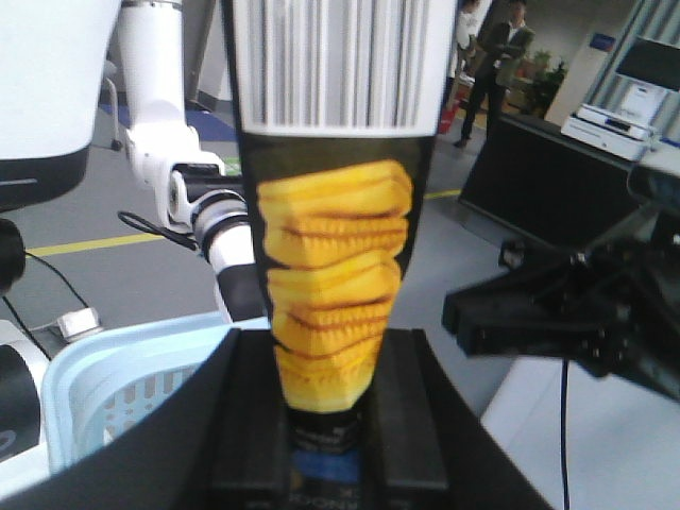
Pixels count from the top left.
As for the point at 328,271 and the point at 228,256, the farther away is the point at 228,256.
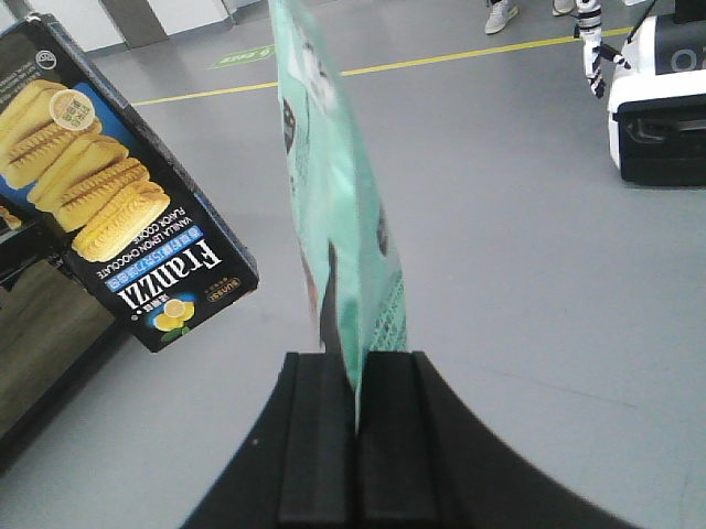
As for the point at 162,508 and the point at 413,240, the farther away is the point at 413,240.
